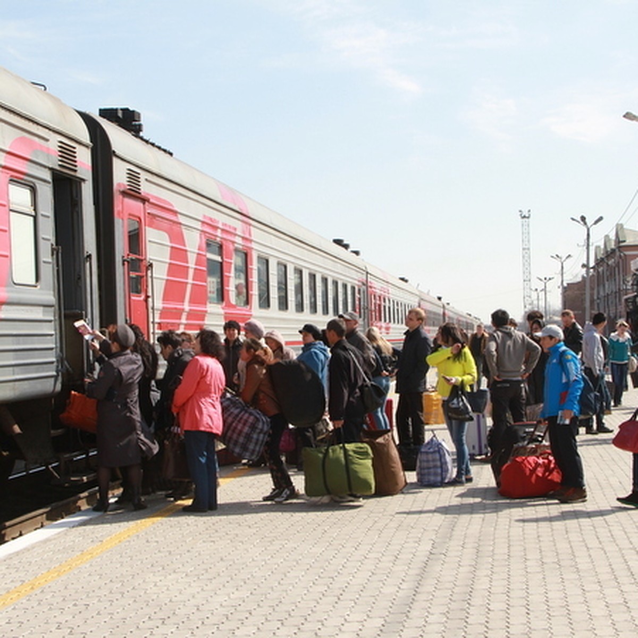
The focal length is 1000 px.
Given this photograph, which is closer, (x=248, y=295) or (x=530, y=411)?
(x=530, y=411)

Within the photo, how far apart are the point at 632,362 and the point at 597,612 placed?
43.3 ft

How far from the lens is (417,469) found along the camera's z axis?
31.7 feet

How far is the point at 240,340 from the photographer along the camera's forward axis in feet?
38.5

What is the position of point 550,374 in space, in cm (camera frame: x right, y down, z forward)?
(203, 49, 875)

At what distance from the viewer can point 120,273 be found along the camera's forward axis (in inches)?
384

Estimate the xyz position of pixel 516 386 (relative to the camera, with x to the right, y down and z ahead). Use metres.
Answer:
(2.20, 0.76, 11.12)

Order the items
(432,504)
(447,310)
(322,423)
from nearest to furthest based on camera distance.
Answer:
1. (432,504)
2. (322,423)
3. (447,310)

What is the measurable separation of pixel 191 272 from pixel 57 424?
3134mm

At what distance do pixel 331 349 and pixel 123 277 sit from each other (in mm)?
2298

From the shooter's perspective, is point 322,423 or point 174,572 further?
point 322,423

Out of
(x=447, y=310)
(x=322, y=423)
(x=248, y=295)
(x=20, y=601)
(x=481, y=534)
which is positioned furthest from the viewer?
(x=447, y=310)

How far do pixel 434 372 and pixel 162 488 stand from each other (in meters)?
27.3

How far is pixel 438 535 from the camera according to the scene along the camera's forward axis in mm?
7348

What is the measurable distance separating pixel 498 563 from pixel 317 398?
294 centimetres

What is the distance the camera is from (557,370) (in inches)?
342

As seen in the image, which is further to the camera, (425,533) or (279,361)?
(279,361)

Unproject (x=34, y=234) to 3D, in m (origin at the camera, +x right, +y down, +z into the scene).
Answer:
(-2.40, -0.72, 8.41)

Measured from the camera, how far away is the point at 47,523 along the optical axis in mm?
8477

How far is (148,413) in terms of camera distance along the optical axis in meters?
9.39

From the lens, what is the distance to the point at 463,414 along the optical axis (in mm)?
9594

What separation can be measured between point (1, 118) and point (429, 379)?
79.6 feet

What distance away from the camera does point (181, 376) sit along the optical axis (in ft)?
30.3
